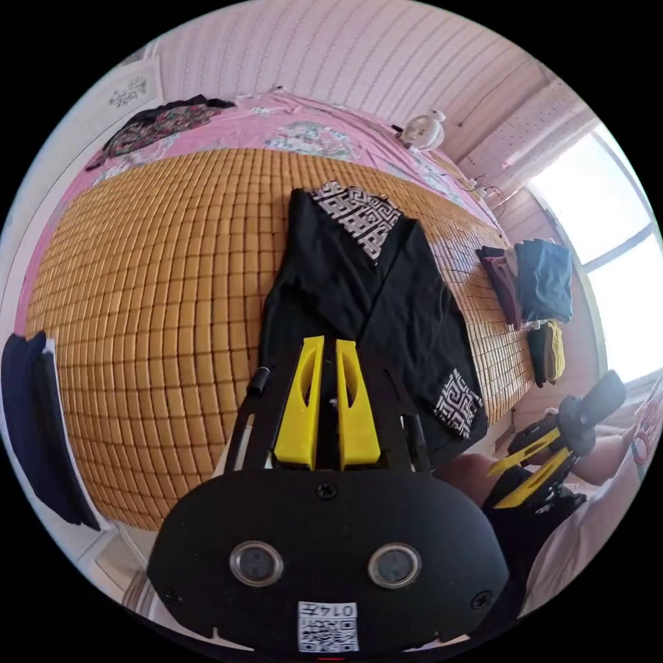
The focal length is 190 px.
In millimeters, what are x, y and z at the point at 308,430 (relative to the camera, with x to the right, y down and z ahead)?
(-10, 35, 68)

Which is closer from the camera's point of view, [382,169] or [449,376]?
[449,376]

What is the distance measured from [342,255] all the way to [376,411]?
0.293 meters

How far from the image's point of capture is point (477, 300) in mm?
460

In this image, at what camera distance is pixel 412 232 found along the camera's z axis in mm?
397

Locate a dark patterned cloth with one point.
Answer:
(159,120)

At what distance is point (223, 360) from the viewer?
0.217 meters

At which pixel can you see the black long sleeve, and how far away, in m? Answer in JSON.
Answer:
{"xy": [359, 289], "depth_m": 0.308}

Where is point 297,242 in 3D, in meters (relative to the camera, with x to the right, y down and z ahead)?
(-0.061, -0.153, 0.290)

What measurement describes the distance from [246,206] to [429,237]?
0.454 metres

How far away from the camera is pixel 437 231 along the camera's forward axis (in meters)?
0.480

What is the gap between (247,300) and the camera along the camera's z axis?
0.817 ft

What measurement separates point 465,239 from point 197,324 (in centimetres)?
79.4

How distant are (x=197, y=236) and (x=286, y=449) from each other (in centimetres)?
33.9

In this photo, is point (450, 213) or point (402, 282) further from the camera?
point (450, 213)

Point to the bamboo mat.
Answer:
(159, 276)

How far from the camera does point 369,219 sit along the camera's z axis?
363mm

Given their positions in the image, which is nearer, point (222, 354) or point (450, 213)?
point (222, 354)

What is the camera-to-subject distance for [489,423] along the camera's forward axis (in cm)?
36.6

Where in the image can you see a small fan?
[425,129]

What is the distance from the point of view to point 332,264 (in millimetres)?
305
